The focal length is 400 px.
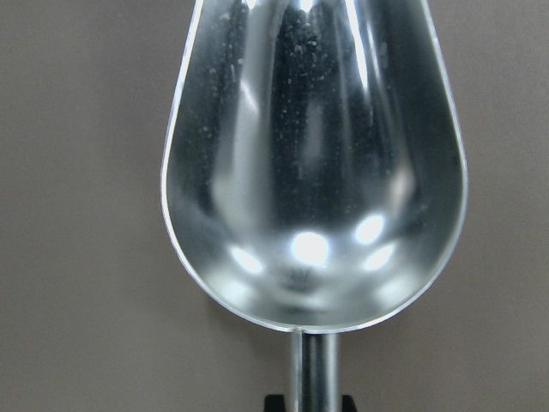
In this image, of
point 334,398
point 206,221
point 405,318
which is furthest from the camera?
point 405,318

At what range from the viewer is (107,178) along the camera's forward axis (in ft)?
0.662

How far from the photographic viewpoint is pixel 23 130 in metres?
0.202

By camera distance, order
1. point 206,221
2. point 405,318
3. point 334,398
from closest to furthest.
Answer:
1. point 334,398
2. point 206,221
3. point 405,318

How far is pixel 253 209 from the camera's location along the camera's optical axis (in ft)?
0.538

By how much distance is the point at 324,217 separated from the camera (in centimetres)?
16.5

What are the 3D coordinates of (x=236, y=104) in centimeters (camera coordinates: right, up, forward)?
(-1.6, 4.2, 16.6)

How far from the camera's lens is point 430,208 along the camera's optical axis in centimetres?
16.3

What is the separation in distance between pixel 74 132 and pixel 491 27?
213 millimetres

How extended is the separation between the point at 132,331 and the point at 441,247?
6.08 inches

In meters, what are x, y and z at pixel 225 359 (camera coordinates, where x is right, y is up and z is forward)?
(-0.026, -0.079, 0.202)

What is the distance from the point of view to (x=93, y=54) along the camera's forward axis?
19.9cm

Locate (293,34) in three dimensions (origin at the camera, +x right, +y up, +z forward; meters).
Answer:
(0.008, 0.071, 0.167)

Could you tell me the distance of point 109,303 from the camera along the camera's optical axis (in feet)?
0.668

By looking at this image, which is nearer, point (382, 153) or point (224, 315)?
point (382, 153)

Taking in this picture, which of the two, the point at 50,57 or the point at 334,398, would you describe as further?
the point at 50,57

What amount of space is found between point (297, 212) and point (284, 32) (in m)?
0.076

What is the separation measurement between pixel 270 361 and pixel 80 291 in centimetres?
10.4

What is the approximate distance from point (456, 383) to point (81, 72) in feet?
0.803

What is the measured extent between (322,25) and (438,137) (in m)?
0.068

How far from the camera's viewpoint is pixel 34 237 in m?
0.204

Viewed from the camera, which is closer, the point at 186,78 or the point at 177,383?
the point at 186,78

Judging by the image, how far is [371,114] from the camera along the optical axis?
0.550 ft
